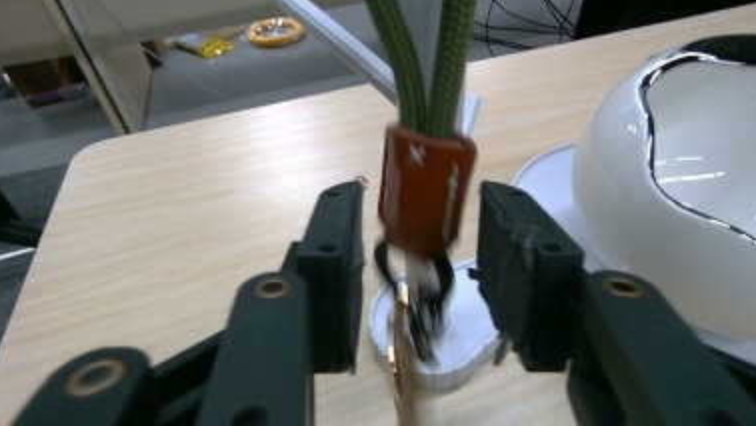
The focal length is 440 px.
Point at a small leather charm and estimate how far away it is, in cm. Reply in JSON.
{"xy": [429, 163], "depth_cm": 9.0}
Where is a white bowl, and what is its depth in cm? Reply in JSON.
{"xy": [691, 173], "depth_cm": 23.0}
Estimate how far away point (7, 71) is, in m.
1.595
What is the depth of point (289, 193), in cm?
30.7
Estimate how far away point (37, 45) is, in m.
1.208
